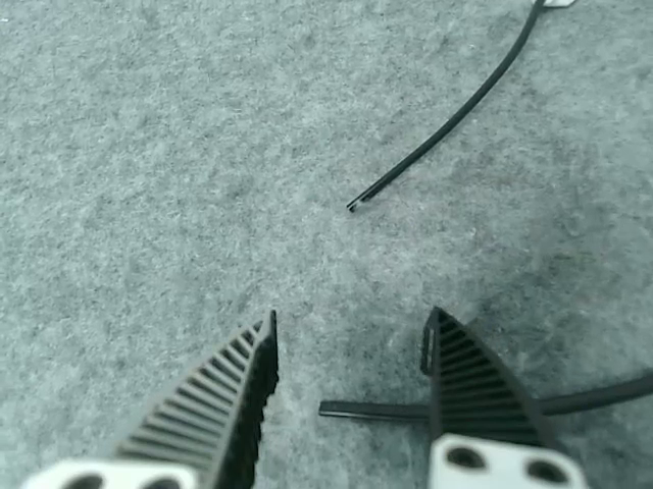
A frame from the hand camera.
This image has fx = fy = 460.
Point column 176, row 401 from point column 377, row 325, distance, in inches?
~3.7 inches
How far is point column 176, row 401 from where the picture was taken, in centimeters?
9.1 centimeters or so.
